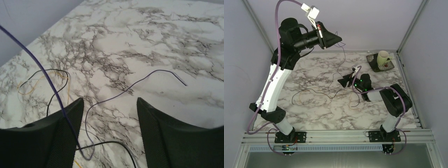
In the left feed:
1. Next: the point at 8,88 or the point at 86,106, which is closer to the camera? Answer in a sentence.
Out of the point at 8,88 and the point at 86,106, closest to the camera is the point at 86,106.
2. What's the depth to the point at 158,72, in cm? Answer in a sentence.
The range from the camera to the point at 158,72 is 28.8 centimetres.
3. How far away does the point at 187,6 sit from the point where this was shot, in cm? Answer in a sentence.
Along the camera's viewing axis, the point at 187,6 is 37.3 centimetres out.
4. How far from the camera would you say the point at 46,153 is, in cm? Answer in a sentence.
Seen from the camera, the point at 46,153 lies at a depth of 6.6 centimetres.
5. Tell me the distance from the viewpoint to the point at 60,70. In cm, please. Answer in a sentence.
The photo places the point at 60,70 at a depth of 40.9 centimetres.
6. How long would a straight line from the point at 8,88 to the point at 158,72 be, in cm? Answer in a sentence.
The point at 158,72 lies at a distance from the point at 8,88 of about 47.8 centimetres.
